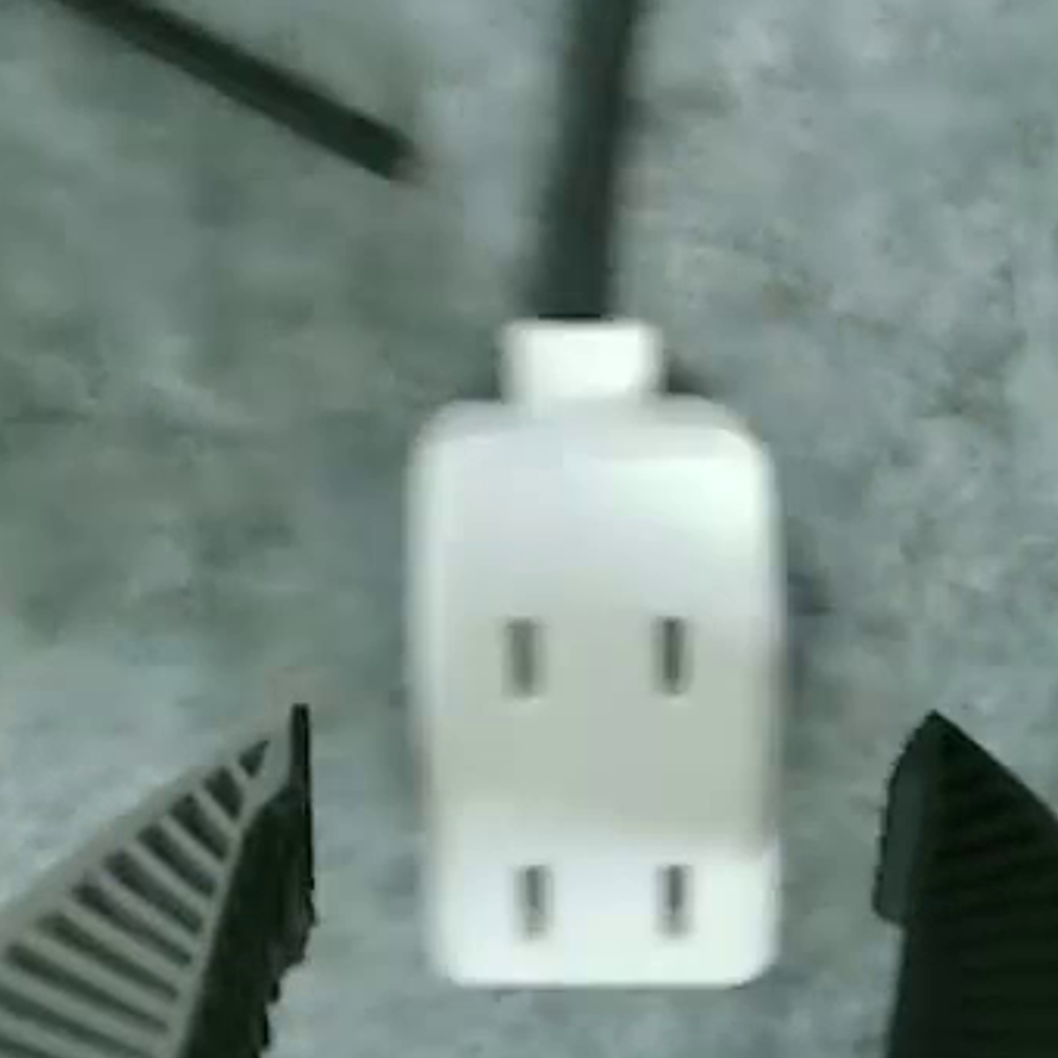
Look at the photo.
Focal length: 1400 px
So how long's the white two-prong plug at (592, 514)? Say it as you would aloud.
sixty-two millimetres
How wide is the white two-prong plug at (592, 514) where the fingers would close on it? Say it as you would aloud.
thirty-three millimetres
